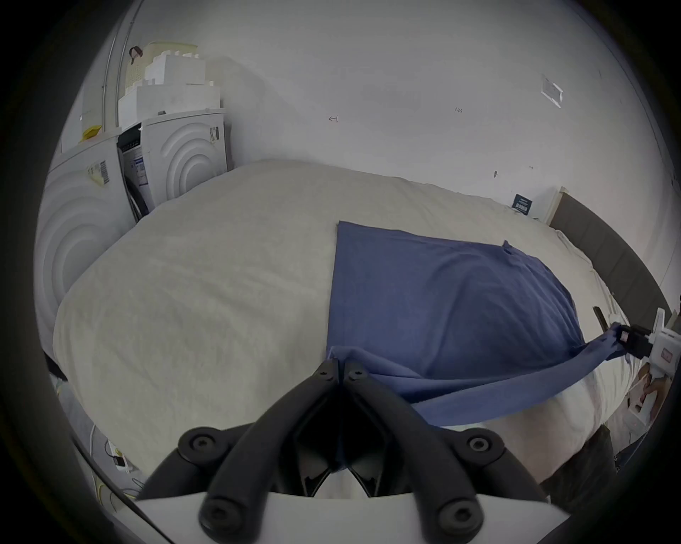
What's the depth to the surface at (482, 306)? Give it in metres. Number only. 0.295
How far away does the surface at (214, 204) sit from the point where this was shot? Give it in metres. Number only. 0.479
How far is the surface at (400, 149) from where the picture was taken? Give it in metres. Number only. 0.923
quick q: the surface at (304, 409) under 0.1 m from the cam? Yes
